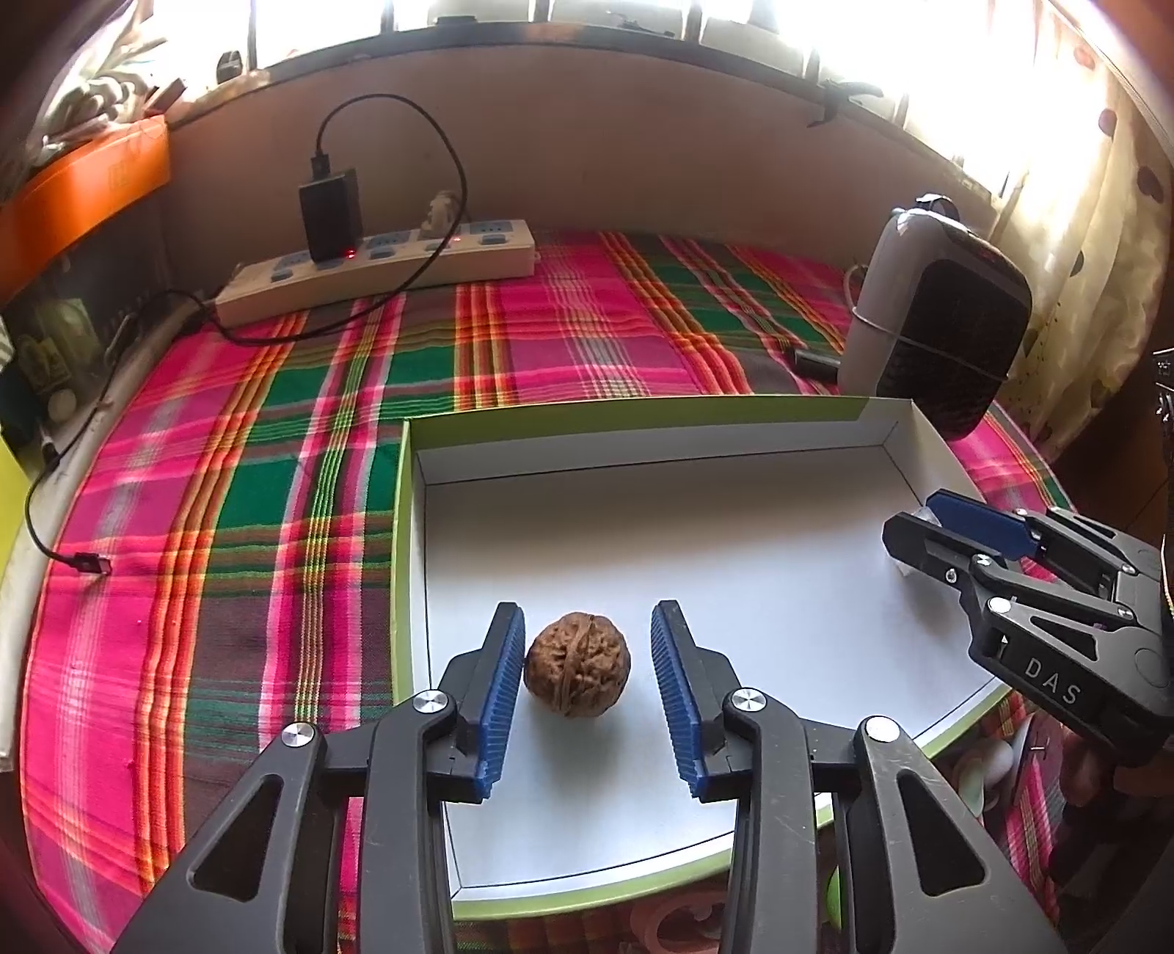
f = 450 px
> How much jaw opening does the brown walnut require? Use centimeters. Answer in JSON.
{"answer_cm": 2.7}
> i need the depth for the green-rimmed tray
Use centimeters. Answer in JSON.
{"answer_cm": 16.6}
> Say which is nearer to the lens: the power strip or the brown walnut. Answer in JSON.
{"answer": "brown walnut"}
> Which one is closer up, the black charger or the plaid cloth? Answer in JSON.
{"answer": "plaid cloth"}
